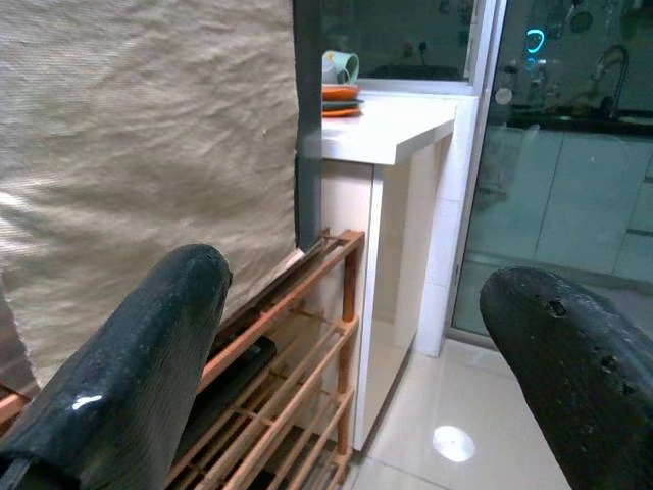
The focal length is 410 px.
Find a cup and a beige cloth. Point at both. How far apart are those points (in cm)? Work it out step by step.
Cup: pixel (345, 61), depth: about 92.7 cm
Beige cloth: pixel (148, 111), depth: about 29.0 cm
Difference in the image plane: about 36.3 cm
Depth difference = 92.7 - 29.0 = 63.7 cm
Distance = sqrt(difference in the image plane^2 + depth difference^2) = sqrt(36.3^2 + 63.7^2) = 73.3 cm
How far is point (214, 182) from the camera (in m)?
0.361
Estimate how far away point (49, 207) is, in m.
0.248
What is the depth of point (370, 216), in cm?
71.9
